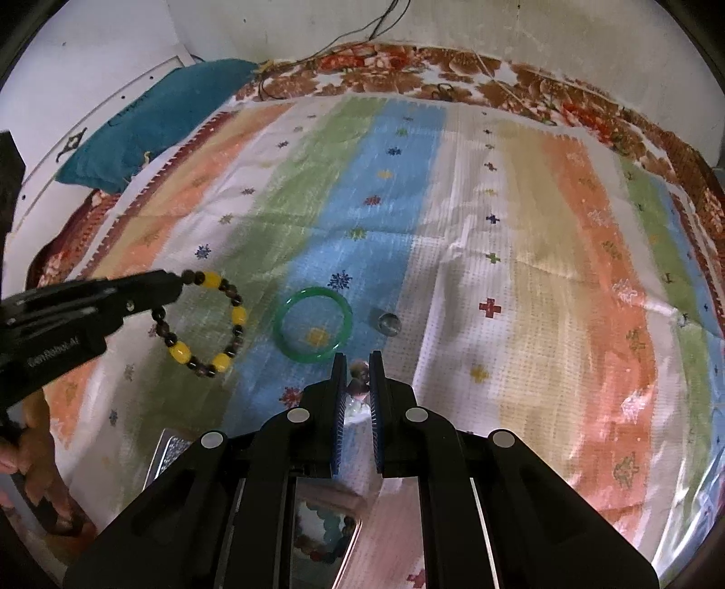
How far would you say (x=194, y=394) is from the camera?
21.3cm

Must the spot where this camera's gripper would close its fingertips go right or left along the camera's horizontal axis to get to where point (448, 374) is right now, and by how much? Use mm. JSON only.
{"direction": "right", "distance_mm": 67}

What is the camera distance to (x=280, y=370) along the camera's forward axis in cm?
22.7

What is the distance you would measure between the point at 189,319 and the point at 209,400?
0.094 m

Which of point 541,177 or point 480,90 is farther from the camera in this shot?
point 480,90

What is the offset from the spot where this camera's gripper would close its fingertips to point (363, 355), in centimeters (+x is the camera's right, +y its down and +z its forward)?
(0.0, 1.3, 9.6)

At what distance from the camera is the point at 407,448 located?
0.231 feet

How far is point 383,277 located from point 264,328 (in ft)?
0.402

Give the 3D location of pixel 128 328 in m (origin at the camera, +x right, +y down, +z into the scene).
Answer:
(-0.293, 0.041, 0.256)

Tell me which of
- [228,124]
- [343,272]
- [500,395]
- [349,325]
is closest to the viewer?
[500,395]

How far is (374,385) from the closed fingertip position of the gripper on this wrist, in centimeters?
3.2

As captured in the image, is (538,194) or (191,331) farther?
(538,194)

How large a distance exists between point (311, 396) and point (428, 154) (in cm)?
37.8

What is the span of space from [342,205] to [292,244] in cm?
7.8

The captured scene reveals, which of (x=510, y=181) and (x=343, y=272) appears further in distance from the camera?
(x=510, y=181)

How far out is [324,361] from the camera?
228 mm

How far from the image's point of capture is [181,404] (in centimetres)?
20.7

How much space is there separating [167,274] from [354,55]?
854mm

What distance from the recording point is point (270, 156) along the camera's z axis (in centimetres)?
40.3

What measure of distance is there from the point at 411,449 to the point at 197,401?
0.222 metres

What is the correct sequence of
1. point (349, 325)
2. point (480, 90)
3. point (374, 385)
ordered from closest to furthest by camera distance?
point (374, 385) < point (349, 325) < point (480, 90)

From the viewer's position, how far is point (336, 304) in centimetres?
25.5

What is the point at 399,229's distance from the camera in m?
0.290

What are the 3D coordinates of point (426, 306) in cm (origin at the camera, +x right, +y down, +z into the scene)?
(5.6, 1.0, 24.0)

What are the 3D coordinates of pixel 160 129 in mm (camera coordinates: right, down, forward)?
(-523, -432, 483)

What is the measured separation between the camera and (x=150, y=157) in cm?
47.5

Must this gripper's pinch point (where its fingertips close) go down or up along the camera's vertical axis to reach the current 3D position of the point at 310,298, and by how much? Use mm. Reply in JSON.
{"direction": "up", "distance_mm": 34}
